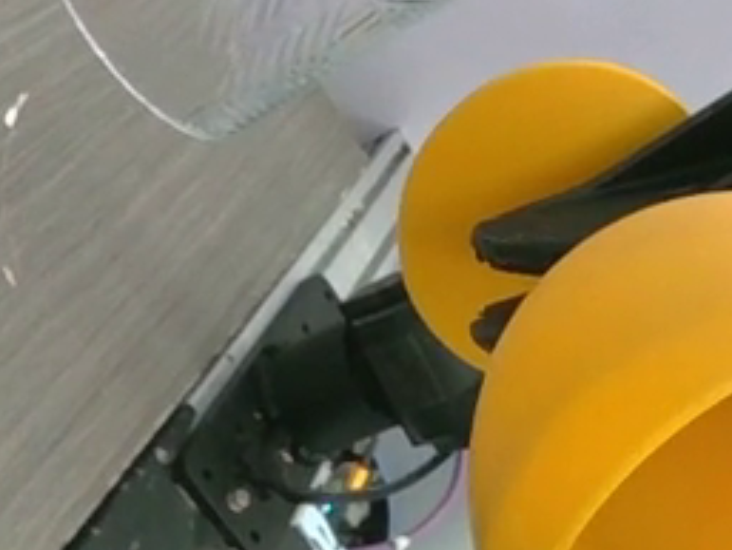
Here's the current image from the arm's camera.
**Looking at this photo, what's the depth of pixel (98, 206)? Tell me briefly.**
Pixel (98, 206) has a depth from the camera of 24.3 inches.

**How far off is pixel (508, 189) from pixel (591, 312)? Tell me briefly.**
A straight line from pixel (591, 312) to pixel (508, 189) would be 4.2 inches long.

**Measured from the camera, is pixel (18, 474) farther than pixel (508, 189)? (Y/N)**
Y.

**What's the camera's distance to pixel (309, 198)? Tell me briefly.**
The estimated depth of pixel (309, 198) from the camera is 30.9 inches.

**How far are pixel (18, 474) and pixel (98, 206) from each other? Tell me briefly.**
In the real scene, pixel (18, 474) and pixel (98, 206) are separated by 6.3 inches, point to point.

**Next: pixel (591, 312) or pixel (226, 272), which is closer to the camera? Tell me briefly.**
Comparing pixel (591, 312) and pixel (226, 272), the smaller distance from the camera belongs to pixel (591, 312).

